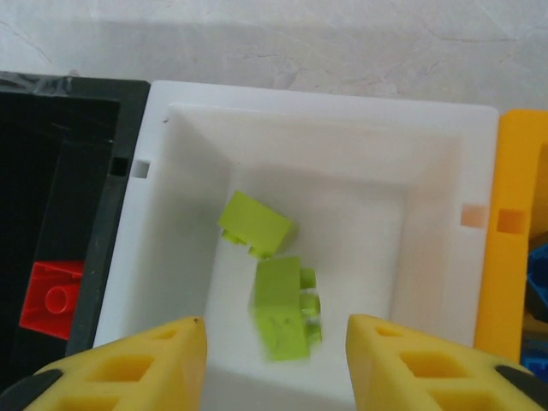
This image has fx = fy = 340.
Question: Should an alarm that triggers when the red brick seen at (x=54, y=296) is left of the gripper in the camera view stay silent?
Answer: no

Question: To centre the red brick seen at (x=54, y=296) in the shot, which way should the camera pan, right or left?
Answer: left

